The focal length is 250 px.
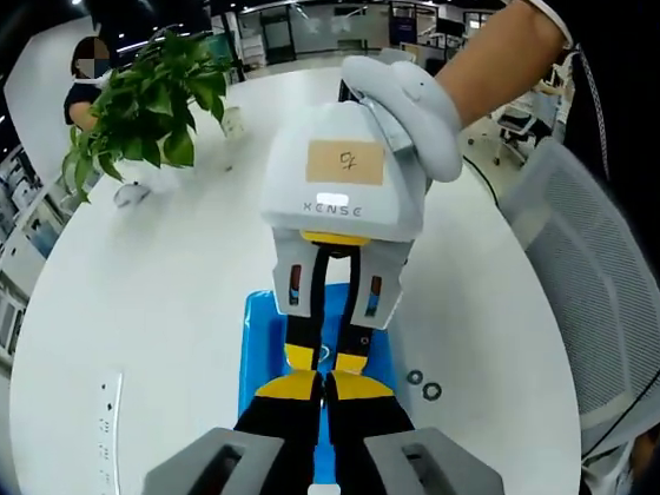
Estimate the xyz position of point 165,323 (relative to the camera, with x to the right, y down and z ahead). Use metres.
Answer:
(-0.213, 0.097, 0.261)

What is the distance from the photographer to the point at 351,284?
16.6 cm

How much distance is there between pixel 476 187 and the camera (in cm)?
38.4

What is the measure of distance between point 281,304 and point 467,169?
44.8 centimetres

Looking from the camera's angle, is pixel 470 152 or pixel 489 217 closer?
pixel 489 217

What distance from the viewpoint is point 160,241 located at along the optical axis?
362 mm

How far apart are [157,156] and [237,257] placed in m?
0.239

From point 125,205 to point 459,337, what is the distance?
2.383 feet

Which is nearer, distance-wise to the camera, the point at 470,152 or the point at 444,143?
the point at 444,143

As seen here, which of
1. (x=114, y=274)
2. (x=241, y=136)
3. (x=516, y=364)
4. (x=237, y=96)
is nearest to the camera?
(x=516, y=364)

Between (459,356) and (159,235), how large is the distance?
0.487 meters

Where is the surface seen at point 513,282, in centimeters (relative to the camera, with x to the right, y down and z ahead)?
(24.1, 4.2, 26.0)

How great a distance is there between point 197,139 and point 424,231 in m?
0.707

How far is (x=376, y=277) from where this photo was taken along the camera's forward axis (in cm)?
15.2

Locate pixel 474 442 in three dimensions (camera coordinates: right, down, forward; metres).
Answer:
(0.141, 0.183, 0.152)

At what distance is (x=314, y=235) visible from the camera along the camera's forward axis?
3.78 inches

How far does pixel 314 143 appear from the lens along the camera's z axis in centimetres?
8.2

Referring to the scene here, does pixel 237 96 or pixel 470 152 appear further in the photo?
pixel 470 152

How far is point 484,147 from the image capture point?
187.3 cm

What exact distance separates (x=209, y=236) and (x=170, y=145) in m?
0.186

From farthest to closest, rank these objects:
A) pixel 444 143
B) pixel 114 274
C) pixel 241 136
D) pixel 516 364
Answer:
pixel 241 136
pixel 114 274
pixel 516 364
pixel 444 143

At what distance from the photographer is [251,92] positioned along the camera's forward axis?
986mm

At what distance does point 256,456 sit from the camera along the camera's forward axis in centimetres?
4.2
